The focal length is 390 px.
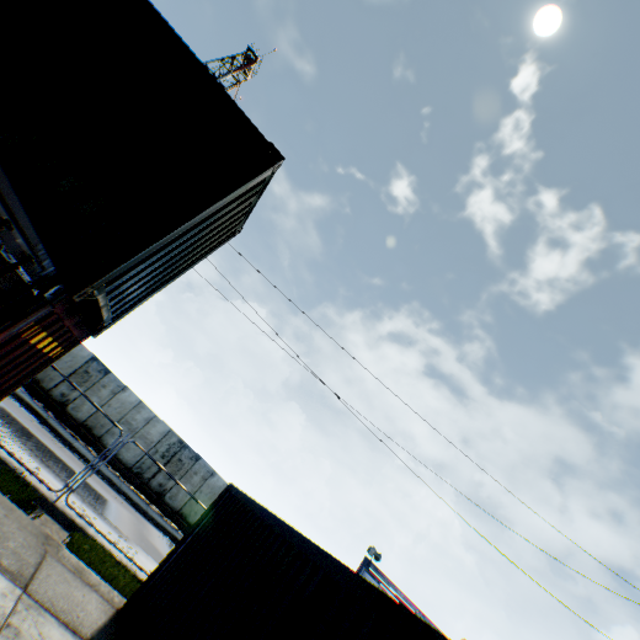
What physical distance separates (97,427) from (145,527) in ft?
23.8

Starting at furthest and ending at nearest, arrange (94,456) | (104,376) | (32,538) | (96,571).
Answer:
(104,376), (94,456), (96,571), (32,538)

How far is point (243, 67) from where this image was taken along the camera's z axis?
139 feet

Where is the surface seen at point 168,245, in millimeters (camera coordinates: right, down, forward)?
(-1840, -929, 4876)

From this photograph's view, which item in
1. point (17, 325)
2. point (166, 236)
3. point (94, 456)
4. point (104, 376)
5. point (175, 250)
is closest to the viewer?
point (17, 325)

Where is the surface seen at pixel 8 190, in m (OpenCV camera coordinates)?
(-1.69, -0.72, 2.24)

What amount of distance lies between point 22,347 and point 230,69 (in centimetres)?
4940

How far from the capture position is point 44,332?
4532 mm

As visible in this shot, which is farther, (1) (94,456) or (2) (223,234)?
(1) (94,456)

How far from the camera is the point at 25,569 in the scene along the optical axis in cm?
704

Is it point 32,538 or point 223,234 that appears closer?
point 223,234

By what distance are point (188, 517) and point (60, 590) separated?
1840 cm

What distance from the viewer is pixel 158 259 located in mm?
5138

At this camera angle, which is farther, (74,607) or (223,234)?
(74,607)

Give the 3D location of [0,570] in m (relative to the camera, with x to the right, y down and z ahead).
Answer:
(-4.74, 3.69, 6.45)

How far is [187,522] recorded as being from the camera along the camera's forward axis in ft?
79.2

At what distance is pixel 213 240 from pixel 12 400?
17.7 m

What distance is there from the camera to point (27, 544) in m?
7.83

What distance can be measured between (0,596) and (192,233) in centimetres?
563

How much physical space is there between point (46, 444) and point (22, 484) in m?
7.25

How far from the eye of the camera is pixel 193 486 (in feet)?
80.8

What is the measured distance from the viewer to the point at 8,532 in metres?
7.63

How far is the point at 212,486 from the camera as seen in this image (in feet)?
82.1
